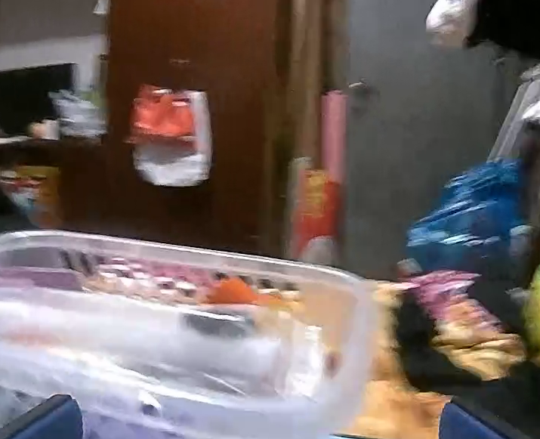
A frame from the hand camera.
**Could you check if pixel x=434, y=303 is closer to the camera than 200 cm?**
yes

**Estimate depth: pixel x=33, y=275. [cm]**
about 42.2 cm

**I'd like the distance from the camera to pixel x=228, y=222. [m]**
about 2.609 m

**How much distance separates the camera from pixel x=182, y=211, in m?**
about 2.641 m

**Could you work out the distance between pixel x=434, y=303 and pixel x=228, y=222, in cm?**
about 149.2 cm

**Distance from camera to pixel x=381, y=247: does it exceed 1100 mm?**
yes

